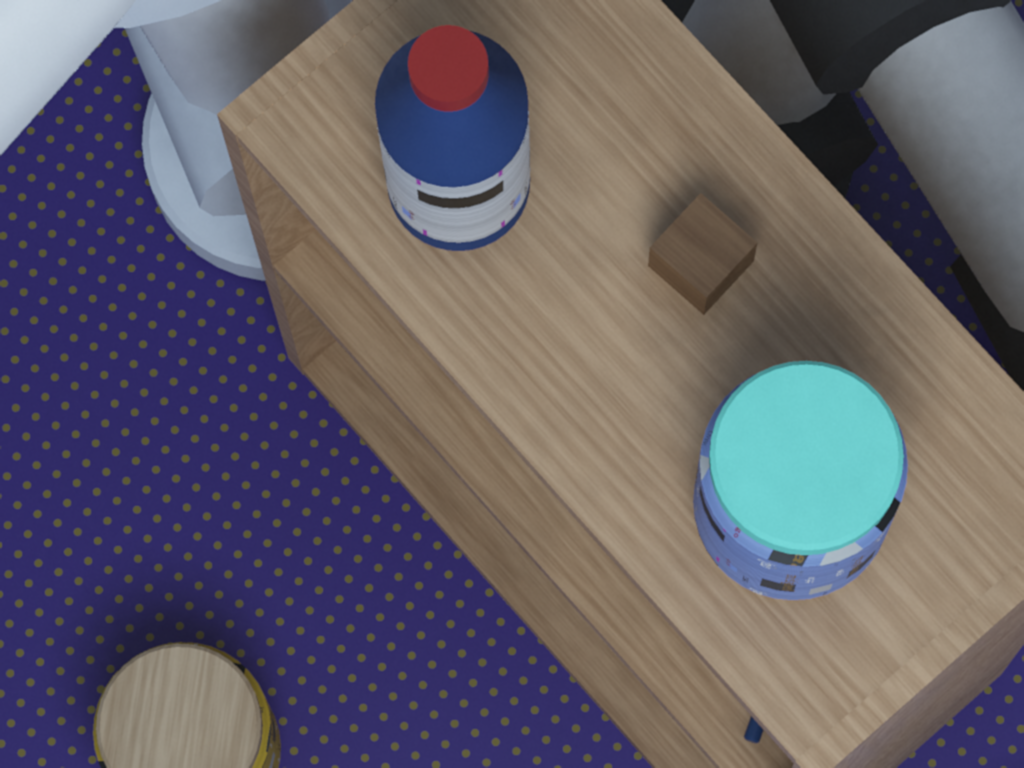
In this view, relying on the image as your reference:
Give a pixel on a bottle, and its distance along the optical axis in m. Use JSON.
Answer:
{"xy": [454, 138], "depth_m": 1.536}

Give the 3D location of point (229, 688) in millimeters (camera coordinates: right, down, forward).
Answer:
(-139, 150, 1990)

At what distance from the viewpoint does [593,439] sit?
5.412 ft

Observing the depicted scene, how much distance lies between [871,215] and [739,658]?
56.0 centimetres

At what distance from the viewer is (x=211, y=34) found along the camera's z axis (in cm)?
179.1

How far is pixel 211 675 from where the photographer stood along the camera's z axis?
1.99 metres

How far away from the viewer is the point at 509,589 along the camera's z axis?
2090mm

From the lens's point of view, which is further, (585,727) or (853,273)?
(585,727)

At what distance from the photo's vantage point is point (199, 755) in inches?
78.09

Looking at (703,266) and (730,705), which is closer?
(703,266)

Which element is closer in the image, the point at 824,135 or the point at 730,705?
the point at 730,705

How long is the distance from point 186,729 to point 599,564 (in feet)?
0.82

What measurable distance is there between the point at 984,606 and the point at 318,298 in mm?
406

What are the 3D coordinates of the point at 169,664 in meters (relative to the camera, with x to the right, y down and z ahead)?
(-0.169, 0.139, 1.993)

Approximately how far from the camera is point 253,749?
198.4cm

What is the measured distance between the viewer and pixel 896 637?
1631 mm

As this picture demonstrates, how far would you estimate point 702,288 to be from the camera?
1631 millimetres

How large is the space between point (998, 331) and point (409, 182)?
1.672ft
